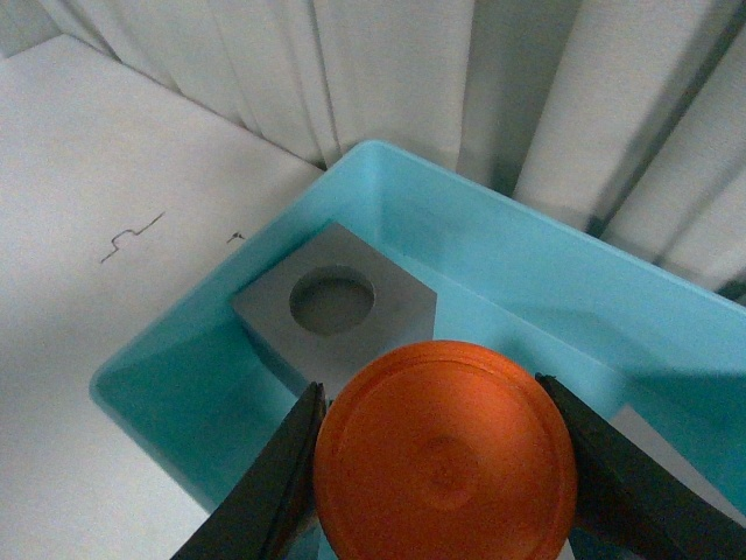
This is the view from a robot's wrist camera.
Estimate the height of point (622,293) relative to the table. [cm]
7.8

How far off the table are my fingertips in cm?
22.1

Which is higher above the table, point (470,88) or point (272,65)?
point (470,88)

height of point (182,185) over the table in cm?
0.0

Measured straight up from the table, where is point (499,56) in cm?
17.3

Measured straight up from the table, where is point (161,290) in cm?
0.0

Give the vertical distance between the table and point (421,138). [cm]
10.4

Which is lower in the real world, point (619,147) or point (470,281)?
point (470,281)

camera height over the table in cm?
31.6

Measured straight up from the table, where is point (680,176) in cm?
15.5

